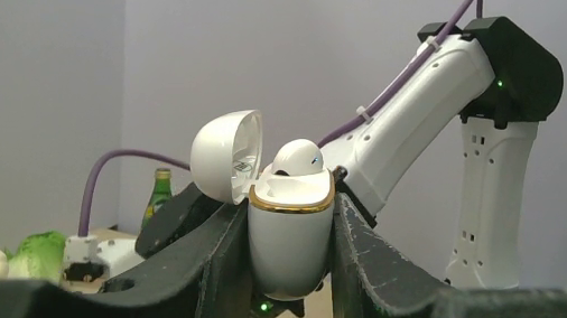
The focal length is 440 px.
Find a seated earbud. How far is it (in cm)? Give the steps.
Pixel: (298, 158)
Endpoints: (276, 157), (322, 157)
Apparent span = 322 - 276 = 46 px
True span ~ 1.4 cm
Depth = focal length * true span / apparent span = 440 * 1.4 / 46 = 13.4 cm
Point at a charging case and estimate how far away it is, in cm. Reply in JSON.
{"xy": [290, 208], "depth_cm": 11.0}
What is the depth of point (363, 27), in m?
0.797
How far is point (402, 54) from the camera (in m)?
0.779
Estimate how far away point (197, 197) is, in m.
0.297
